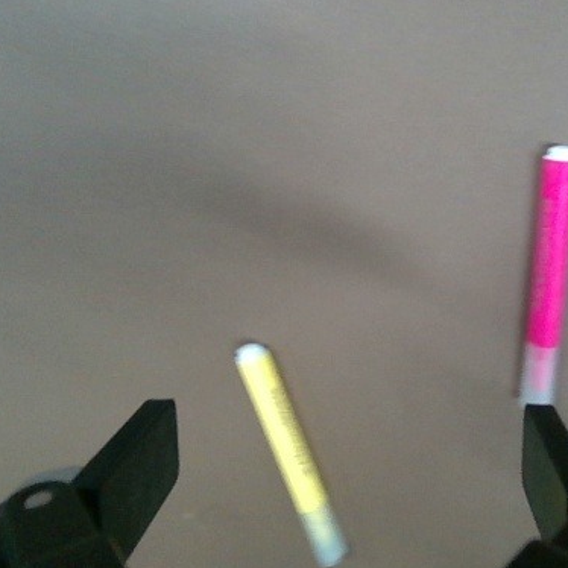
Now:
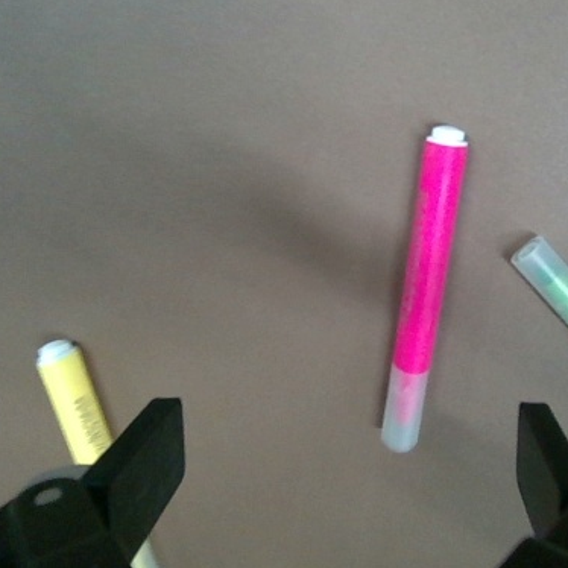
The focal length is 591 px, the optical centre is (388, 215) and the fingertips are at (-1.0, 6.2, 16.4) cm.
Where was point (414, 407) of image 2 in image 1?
[548, 376]
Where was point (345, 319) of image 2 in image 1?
[483, 309]
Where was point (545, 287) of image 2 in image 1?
out of view
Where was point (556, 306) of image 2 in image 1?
out of view
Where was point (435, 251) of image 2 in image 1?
[558, 247]
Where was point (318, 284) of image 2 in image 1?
[460, 281]
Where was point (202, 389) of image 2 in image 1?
[368, 376]
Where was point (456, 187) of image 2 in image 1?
out of view
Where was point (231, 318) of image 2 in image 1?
[389, 316]
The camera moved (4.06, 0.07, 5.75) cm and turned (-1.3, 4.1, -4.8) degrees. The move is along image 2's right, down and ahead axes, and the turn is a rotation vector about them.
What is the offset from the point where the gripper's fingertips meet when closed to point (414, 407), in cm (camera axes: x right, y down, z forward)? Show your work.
In image 1: (548, 376)
Lens distortion: small
Without the rotation = (548, 376) rotated by (1.3, -4.1, 4.8) degrees = (490, 370)
Shift in x = 490 - 414 = 76 px
Pixels from centre = 490 - 388 = 102 px
Depth = (focal length × move right - pixels from centre × move ahead) / shift = (591 × 4.06 - 102 × 5.75) / 76 = (2399.46 - 586.5) / 76 = 1812.96 / 76 = 23.9 cm
Right of the camera = (x - centre x) × depth / focal length = (414 - 388) × 23.9 / 591 = 1.1 cm
Down from the camera = (y - centre y) × depth / focal length = (407 - 215) × 23.9 / 591 = 7.8 cm
From the fingertips = (right, down, depth) - fingertips = (1.1, 7.8, 23.9) - (-1.0, 6.2, 16.4) = (2.1, 1.6, 7.5) cm
Between the fingers? no
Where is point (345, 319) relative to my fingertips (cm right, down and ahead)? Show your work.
In image 1: (483, 309)
Lens distortion: small
Without the rotation = (483, 309) rotated by (1.3, -4.1, 4.8) degrees = (432, 300)
Shift in x = 432 - 345 = 87 px
Pixels from centre = 432 - 388 = 44 px
Depth = (focal length × move right - pixels from centre × move ahead) / shift = (591 × 4.06 - 44 × 5.75) / 87 = (2399.46 - 253) / 87 = 2146.46 / 87 = 24.7 cm
Right of the camera = (x - centre x) × depth / focal length = (345 - 388) × 24.7 / 591 = -1.8 cm
Down from the camera = (y - centre y) × depth / focal length = (319 - 215) × 24.7 / 591 = 4.3 cm
From the fingertips = (right, down, depth) - fingertips = (-1.8, 4.3, 24.7) - (-1.0, 6.2, 16.4) = (-0.8, -1.9, 8.3) cm
Between the fingers? no
